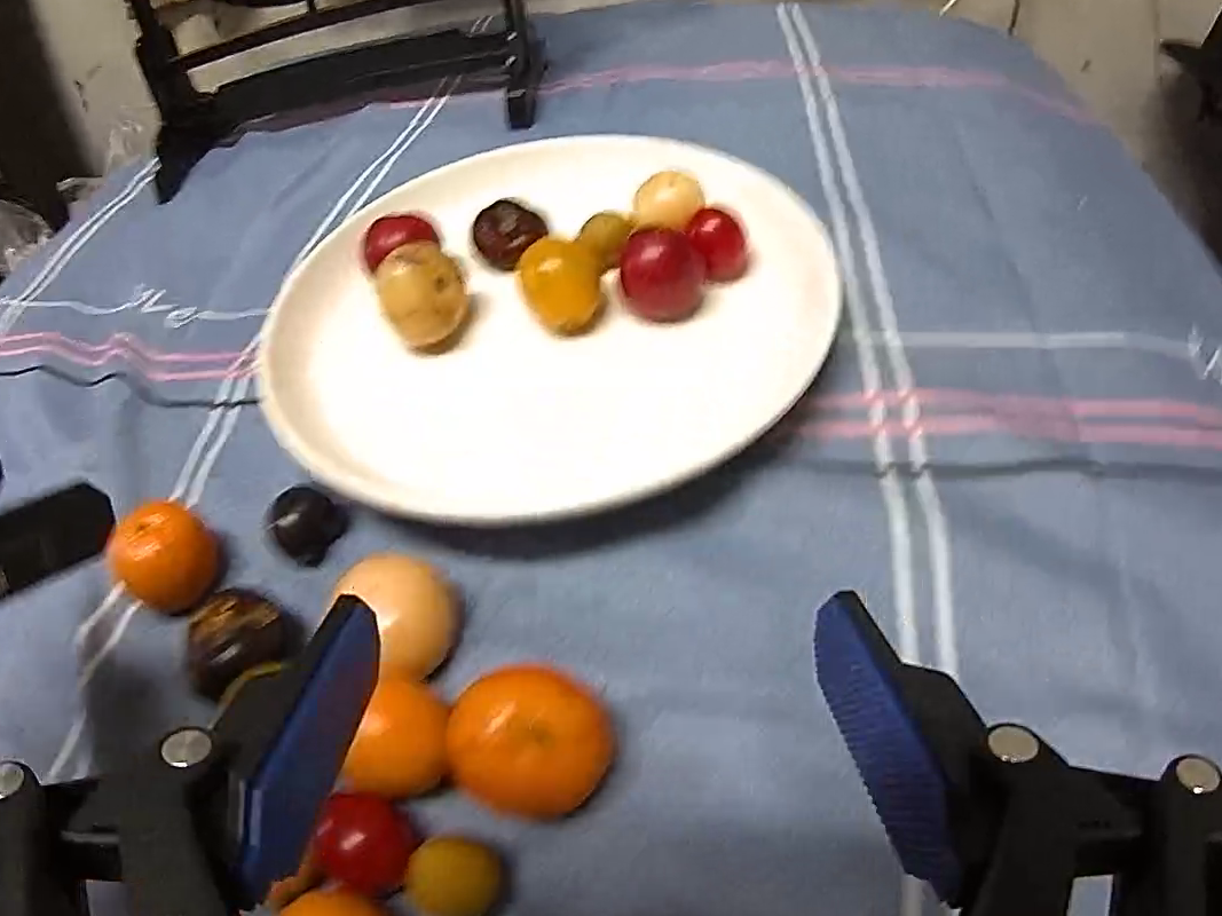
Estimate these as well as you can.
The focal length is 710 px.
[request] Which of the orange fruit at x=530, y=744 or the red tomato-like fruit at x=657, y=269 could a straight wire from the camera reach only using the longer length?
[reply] the red tomato-like fruit
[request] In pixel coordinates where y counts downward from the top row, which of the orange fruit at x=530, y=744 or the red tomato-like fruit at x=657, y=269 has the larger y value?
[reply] the orange fruit
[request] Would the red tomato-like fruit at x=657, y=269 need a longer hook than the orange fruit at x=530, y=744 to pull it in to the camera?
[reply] yes
